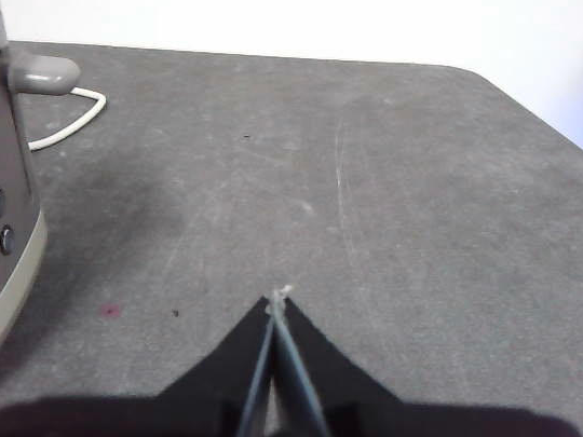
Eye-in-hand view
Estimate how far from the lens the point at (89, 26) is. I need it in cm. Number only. 69.0
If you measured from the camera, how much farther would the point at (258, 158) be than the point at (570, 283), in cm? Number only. 11.2
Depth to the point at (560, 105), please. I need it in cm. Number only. 81.9
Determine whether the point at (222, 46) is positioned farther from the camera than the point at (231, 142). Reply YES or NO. YES.
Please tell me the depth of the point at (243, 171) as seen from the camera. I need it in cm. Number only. 43.7
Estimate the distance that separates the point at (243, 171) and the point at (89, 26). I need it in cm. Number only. 42.2
